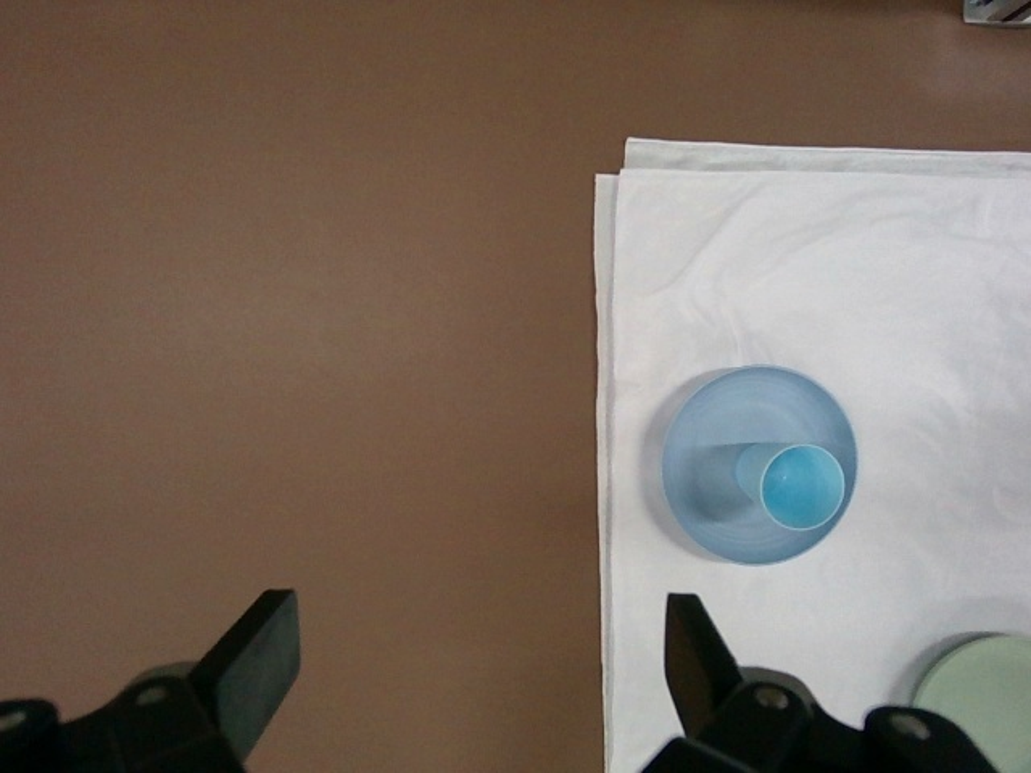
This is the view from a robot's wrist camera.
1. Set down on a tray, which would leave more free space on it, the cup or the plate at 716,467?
The cup.
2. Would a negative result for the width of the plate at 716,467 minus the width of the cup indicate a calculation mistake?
Yes.
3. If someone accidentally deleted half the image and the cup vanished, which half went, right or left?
Right.
